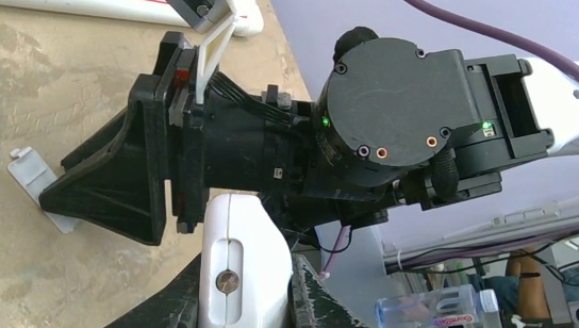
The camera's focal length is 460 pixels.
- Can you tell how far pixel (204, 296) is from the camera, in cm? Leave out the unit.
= 10.3
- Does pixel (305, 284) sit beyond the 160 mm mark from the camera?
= No
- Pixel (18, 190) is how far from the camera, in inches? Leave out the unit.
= 10.8
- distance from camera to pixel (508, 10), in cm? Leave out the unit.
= 68.6
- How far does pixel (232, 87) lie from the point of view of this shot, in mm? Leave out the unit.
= 257
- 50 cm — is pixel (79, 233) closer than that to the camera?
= Yes
